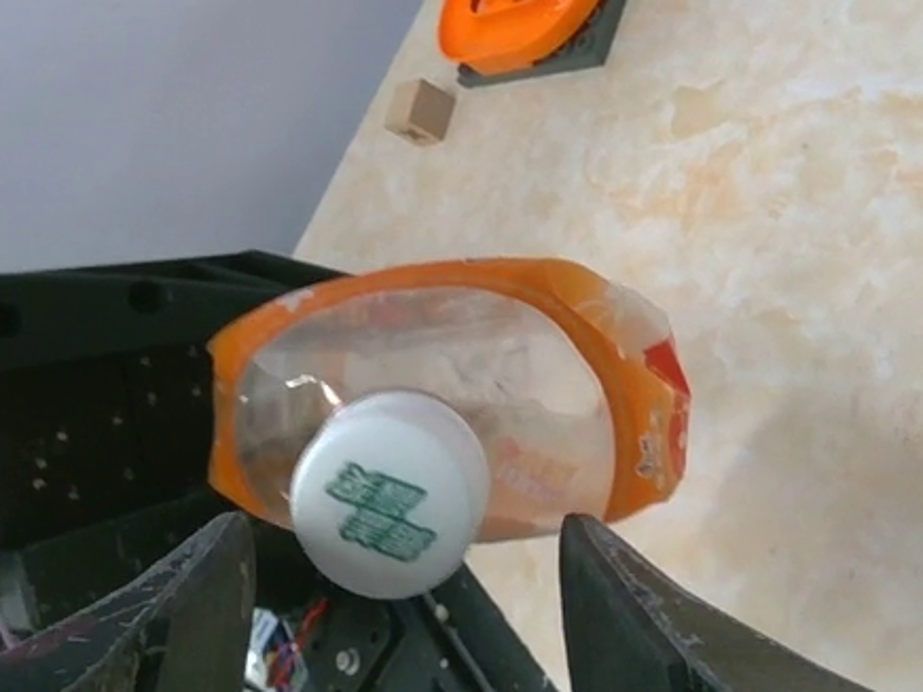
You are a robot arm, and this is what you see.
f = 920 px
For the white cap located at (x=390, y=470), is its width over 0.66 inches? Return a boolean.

true

